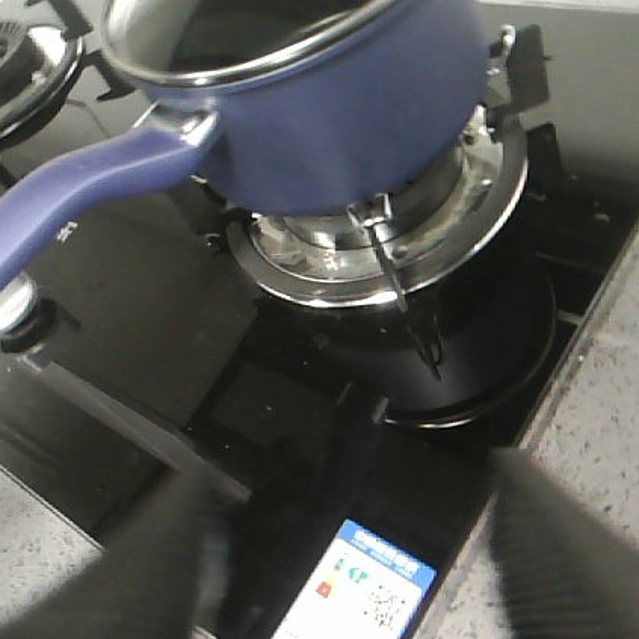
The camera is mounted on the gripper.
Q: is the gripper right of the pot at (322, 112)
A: yes
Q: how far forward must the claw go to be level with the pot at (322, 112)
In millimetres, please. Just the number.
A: 195
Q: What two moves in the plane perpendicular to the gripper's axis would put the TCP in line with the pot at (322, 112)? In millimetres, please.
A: left: 11, up: 41
